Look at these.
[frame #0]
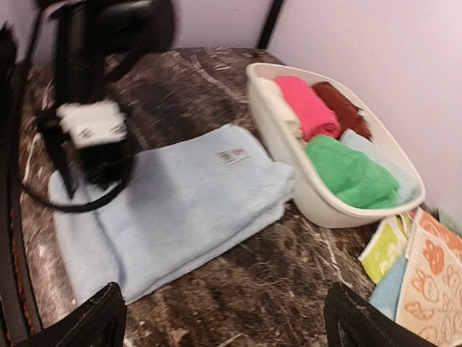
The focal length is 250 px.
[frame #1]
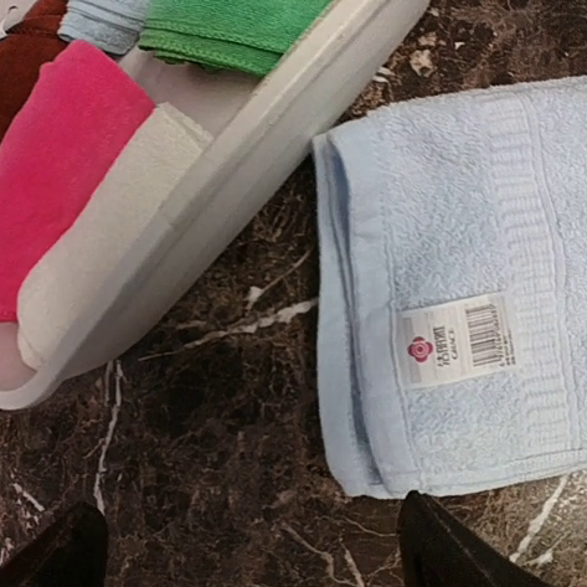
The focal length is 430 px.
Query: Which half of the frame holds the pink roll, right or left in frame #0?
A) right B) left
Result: A
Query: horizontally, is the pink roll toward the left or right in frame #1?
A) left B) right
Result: A
